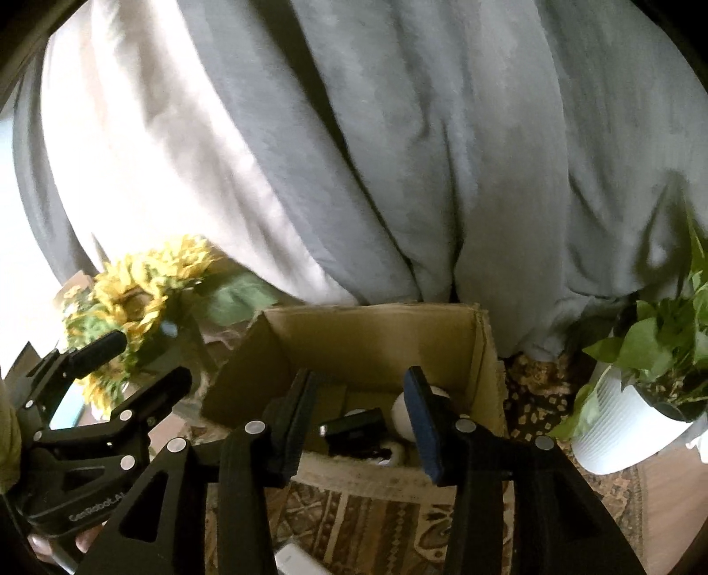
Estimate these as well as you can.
- What's the range from the camera to the spot at pixel 195,338? A rough figure will do.
- 30cm
- Guess how far the spot at pixel 428,321 is from the lens. A rough figure will do.
- 25cm
- In terms of depth, which comes first from the camera: the spot at pixel 341,135 or the spot at pixel 444,427?
- the spot at pixel 444,427
- If I'm looking through this camera, how far away is the spot at pixel 236,148? A rough figure will do.
- 28cm
- how far the spot at pixel 428,321 from the spot at pixel 195,338
A rough figure will do.
- 28cm
- How far away does the spot at pixel 487,370 sit from the point where this was shot? A rough figure will do.
- 19cm
